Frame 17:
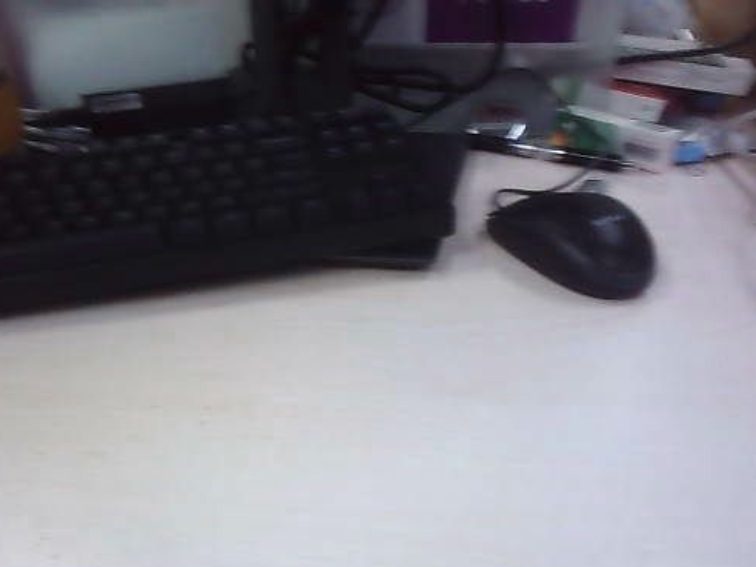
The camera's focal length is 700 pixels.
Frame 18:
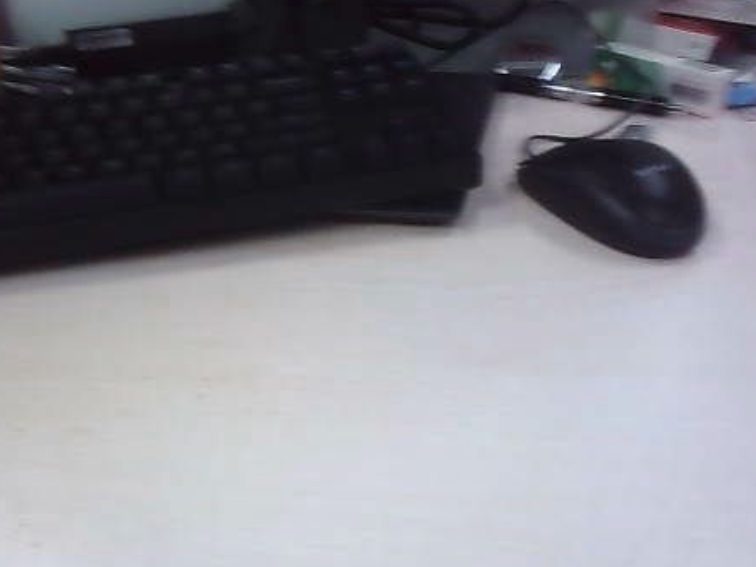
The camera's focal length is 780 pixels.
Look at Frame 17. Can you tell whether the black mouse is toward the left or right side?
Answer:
right
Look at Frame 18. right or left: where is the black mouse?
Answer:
right
